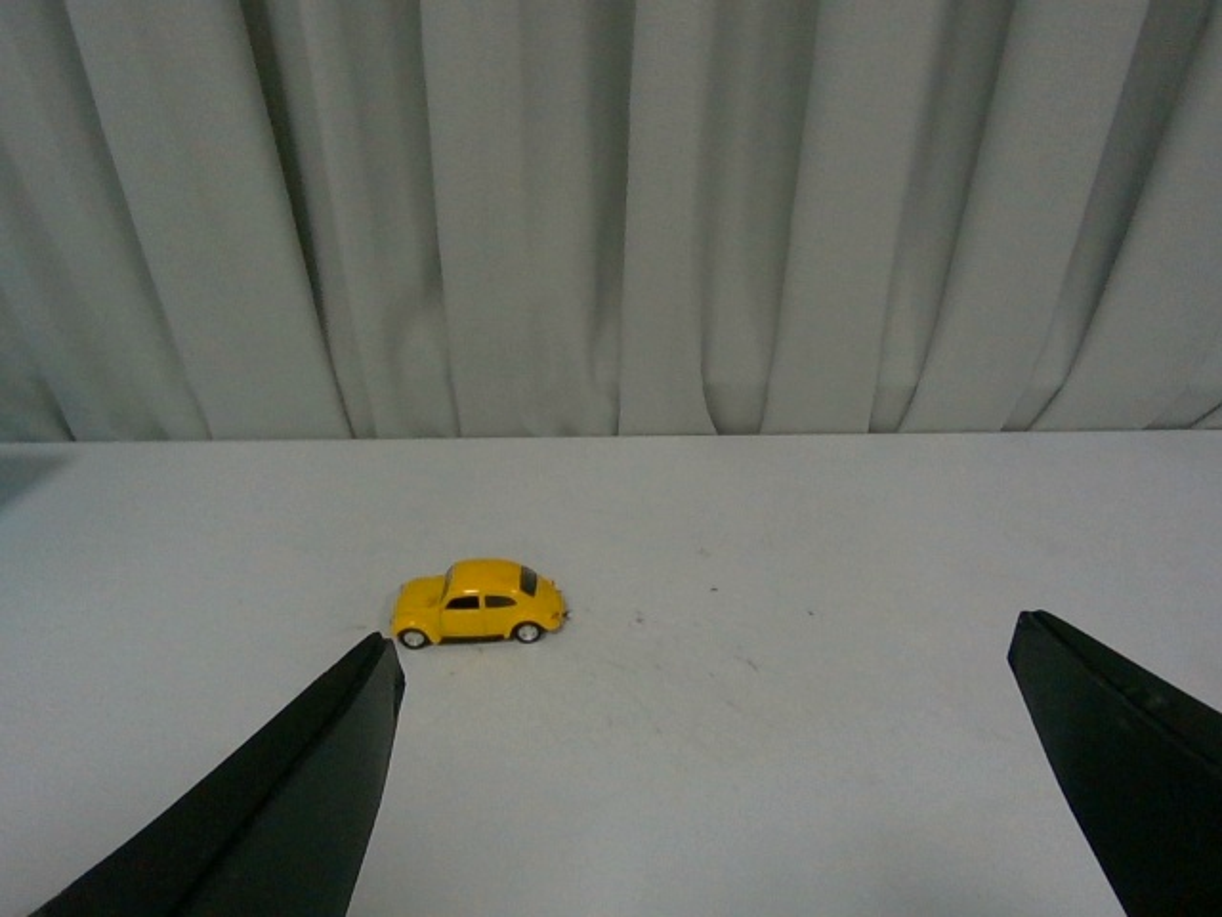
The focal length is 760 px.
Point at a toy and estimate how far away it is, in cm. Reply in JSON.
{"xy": [485, 600], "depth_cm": 43.4}
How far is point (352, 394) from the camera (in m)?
0.660
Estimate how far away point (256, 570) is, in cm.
54.9
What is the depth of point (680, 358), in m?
0.618
